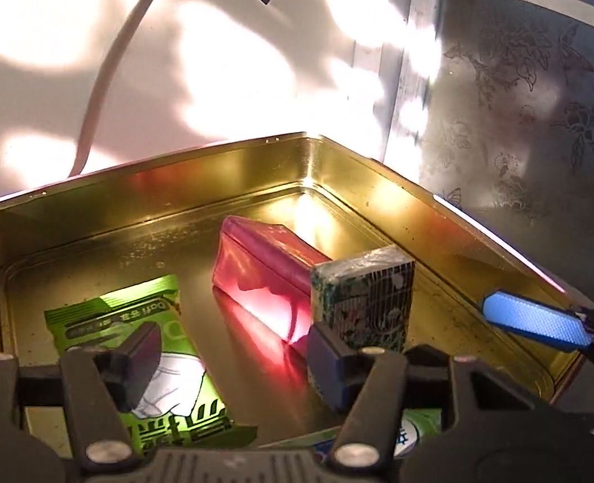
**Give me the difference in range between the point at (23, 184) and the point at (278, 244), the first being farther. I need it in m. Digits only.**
0.044

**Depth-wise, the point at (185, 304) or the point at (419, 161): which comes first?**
point at (185, 304)

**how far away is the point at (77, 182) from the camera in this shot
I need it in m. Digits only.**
0.288

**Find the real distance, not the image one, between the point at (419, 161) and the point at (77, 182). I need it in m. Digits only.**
0.462

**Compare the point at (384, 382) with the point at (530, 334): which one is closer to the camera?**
point at (384, 382)

